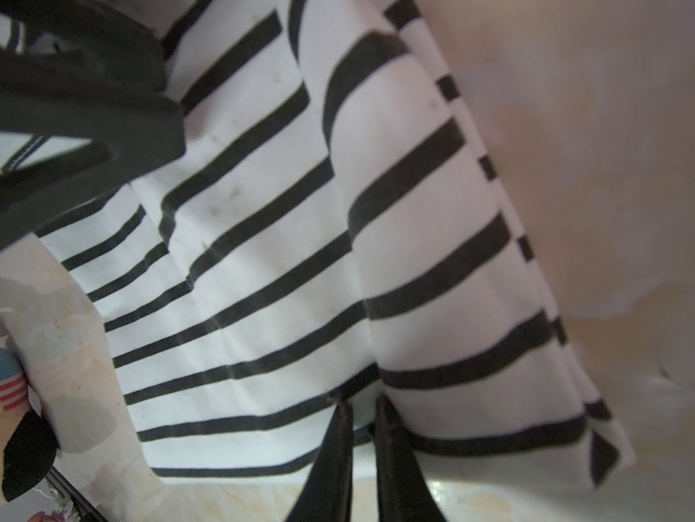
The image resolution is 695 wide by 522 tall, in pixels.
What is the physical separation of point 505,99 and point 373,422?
0.299 ft

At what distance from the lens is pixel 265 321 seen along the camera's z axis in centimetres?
10.1

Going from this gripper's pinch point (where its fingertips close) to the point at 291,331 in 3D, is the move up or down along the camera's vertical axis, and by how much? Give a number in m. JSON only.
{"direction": "up", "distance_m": 0.025}

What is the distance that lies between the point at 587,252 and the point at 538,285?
1.2 cm

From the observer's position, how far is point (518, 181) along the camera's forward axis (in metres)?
0.064

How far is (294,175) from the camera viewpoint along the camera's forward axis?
3.18 inches

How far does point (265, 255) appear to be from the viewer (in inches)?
3.62

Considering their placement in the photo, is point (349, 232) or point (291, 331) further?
point (291, 331)

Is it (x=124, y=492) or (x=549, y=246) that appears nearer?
(x=549, y=246)

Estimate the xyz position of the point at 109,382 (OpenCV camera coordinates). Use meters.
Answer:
(-0.189, 0.090, 0.248)

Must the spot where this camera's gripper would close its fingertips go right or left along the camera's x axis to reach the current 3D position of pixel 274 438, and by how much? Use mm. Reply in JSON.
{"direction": "left", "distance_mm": 32}

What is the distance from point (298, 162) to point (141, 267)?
0.102m

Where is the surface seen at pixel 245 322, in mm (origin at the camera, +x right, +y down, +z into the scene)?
(-35, 20, 104)

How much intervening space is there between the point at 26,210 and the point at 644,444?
154 mm

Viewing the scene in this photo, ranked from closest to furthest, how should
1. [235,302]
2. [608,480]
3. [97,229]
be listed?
[608,480], [235,302], [97,229]

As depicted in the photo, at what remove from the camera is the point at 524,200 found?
0.064 m

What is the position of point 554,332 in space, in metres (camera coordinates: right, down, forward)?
(0.047, 0.015, 0.065)

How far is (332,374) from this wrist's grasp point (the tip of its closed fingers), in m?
0.015

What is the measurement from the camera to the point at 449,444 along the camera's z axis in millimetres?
77

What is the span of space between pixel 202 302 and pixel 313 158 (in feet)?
0.236

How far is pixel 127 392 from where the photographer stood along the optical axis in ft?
0.530

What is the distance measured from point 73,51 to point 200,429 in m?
0.134

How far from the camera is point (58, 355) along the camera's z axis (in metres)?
0.309

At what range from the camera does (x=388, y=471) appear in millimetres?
67

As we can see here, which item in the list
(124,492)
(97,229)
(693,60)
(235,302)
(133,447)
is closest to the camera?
(693,60)

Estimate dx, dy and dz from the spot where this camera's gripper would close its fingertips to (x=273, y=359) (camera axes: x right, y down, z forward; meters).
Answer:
(-0.030, -0.015, 0.009)

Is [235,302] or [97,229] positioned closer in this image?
[235,302]
